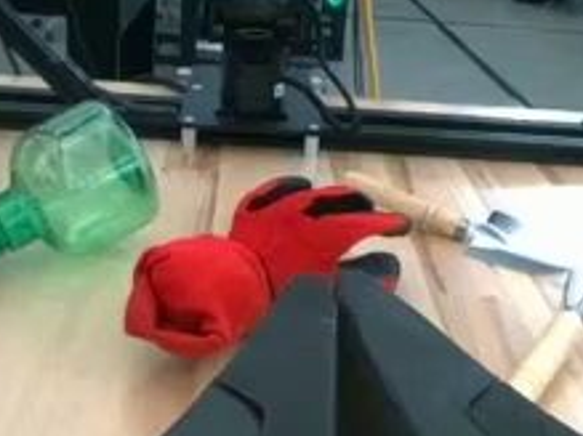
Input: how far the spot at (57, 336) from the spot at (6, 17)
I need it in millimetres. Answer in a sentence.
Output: Measured in 3D, the distance from the spot at (57, 336) to the spot at (6, 17) is 370 millimetres.
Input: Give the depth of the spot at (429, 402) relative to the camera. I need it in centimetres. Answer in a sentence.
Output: The distance between the lens and the spot at (429, 402) is 7.2 centimetres.
